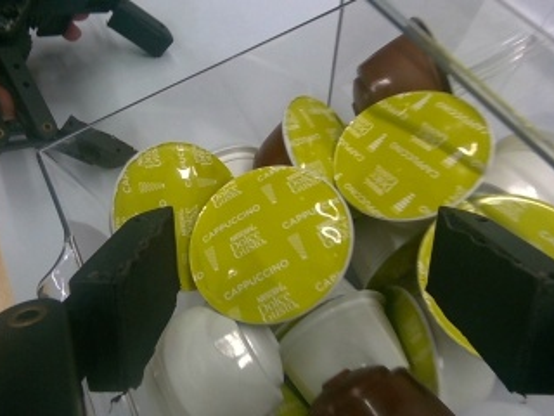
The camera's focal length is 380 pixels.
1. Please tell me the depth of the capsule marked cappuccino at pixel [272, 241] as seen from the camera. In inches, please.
The camera is 4.5 in from the capsule marked cappuccino at pixel [272, 241].
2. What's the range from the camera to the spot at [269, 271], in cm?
About 11.1 cm.
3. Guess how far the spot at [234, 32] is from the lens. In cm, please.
The camera is 28.6 cm from the spot at [234, 32].
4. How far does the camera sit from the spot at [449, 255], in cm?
Depth: 8.4 cm.
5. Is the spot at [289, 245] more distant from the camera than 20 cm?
nope
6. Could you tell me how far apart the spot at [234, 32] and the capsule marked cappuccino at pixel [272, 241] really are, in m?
Approximately 0.226 m.
